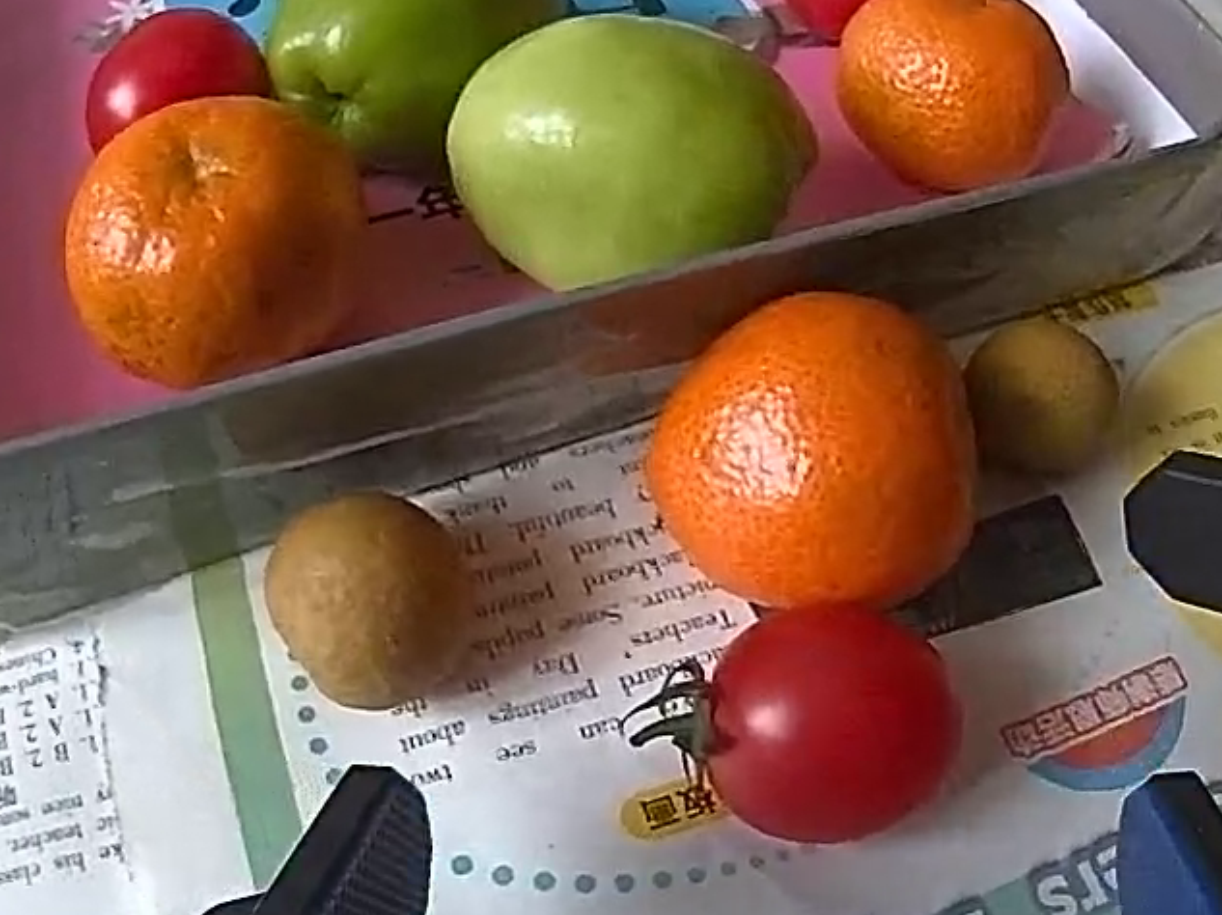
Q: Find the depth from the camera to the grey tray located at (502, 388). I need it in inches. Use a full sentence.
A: The range from the camera to the grey tray located at (502, 388) is 5.9 in.
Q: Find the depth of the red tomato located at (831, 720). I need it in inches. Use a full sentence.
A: The range from the camera to the red tomato located at (831, 720) is 5.2 in.
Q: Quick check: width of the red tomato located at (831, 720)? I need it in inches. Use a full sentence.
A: Width-wise, the red tomato located at (831, 720) comes in at 1.2 in.
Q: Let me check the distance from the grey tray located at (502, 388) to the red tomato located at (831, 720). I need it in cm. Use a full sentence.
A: The estimated distance from the red tomato located at (831, 720) to the grey tray located at (502, 388) is 5.9 cm.
